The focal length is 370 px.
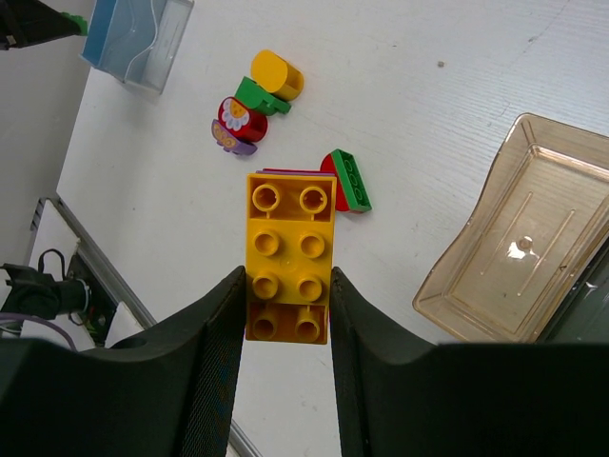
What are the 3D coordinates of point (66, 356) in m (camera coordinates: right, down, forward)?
(-0.025, 0.013, 0.039)

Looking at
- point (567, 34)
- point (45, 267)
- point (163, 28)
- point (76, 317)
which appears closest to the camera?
point (567, 34)

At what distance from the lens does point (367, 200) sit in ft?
1.262

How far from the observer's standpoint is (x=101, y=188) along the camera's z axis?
0.722 m

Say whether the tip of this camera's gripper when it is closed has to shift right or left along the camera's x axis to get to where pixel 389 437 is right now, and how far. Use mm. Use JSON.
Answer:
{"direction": "right", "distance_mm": 20}

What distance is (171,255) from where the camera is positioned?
58.0 cm

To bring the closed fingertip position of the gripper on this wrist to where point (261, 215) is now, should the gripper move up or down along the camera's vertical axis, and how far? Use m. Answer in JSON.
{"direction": "up", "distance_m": 0.023}

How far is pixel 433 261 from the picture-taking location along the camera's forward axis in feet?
1.136

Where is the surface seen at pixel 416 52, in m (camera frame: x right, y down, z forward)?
(0.109, -0.178, 0.363)

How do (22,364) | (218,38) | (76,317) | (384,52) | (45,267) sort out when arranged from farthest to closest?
(45,267) → (76,317) → (218,38) → (384,52) → (22,364)

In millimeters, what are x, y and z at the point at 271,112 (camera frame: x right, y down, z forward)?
(-41, -150, 461)

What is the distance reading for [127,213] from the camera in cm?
66.0

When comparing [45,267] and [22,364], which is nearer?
[22,364]

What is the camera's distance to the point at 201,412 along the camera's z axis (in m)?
0.078

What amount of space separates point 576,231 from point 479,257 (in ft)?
0.238

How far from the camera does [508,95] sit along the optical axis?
31.5 centimetres

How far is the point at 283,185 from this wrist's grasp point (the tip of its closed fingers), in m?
0.038

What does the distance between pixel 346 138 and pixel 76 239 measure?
0.637m

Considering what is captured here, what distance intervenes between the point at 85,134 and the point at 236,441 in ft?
2.199

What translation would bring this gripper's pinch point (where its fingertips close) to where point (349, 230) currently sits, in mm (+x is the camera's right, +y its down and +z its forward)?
(54, -20, 250)

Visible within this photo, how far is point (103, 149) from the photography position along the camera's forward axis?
723mm

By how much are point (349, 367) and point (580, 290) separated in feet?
0.909

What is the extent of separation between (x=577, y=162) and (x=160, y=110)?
1.895 ft

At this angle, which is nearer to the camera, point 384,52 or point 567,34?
point 567,34

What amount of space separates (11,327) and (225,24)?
2.634 ft

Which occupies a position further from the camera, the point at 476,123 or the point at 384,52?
the point at 384,52

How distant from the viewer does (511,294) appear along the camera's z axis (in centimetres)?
30.7
